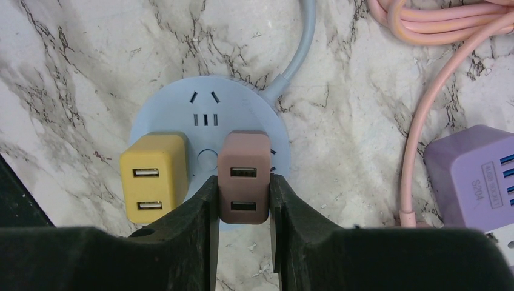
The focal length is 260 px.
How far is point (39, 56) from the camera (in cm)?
18.8
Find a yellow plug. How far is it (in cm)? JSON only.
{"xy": [154, 160], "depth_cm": 12.8}
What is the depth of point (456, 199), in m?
0.175
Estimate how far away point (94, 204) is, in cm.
21.9
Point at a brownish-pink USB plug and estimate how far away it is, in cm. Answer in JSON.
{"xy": [245, 154], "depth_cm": 12.4}
